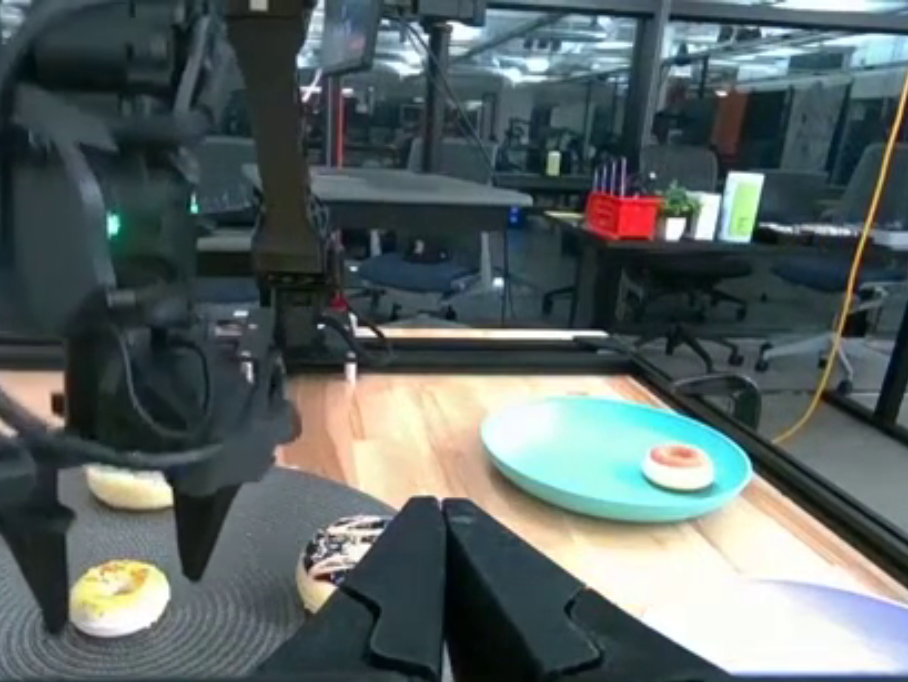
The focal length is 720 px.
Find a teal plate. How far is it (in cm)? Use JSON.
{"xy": [567, 443], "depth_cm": 61.1}
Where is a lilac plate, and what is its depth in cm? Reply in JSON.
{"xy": [773, 625], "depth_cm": 38.1}
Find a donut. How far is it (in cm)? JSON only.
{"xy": [123, 589], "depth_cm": 36.4}
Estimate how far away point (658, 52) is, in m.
3.422
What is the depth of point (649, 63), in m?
3.439
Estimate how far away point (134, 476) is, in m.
0.482
